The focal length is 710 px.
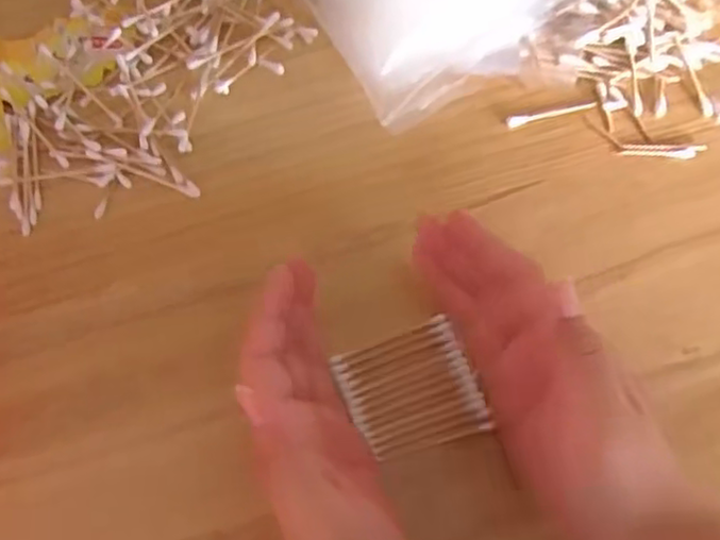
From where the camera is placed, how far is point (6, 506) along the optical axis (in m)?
0.338

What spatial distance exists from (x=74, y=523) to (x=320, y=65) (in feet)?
0.995

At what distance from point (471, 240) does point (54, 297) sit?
0.224 metres

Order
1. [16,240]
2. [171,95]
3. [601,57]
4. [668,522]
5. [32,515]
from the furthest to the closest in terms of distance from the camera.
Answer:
[601,57] > [171,95] > [16,240] > [32,515] > [668,522]

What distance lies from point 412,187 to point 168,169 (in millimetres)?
143

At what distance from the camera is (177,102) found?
42.3cm

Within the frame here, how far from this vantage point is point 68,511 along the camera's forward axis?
0.342m

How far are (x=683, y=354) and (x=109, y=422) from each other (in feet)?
1.003

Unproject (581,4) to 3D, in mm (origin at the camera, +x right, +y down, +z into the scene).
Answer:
(123, -158, 475)

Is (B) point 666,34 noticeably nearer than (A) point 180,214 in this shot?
No

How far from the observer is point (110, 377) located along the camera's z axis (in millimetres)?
361

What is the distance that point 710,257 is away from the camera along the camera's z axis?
44.3 centimetres

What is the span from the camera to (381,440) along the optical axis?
1.253ft

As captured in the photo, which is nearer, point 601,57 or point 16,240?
point 16,240

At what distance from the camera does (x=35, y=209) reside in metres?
0.388

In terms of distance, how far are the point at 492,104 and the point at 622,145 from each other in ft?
0.246

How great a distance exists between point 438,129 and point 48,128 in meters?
0.233

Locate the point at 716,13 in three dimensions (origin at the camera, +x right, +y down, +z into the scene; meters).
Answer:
(0.202, -0.153, 0.497)

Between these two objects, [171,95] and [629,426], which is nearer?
[629,426]

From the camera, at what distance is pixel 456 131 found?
0.447 metres

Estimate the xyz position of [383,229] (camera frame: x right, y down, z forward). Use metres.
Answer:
(0.009, -0.024, 0.426)

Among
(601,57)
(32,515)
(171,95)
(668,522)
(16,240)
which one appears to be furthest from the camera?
(601,57)

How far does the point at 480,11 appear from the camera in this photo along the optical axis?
448 millimetres
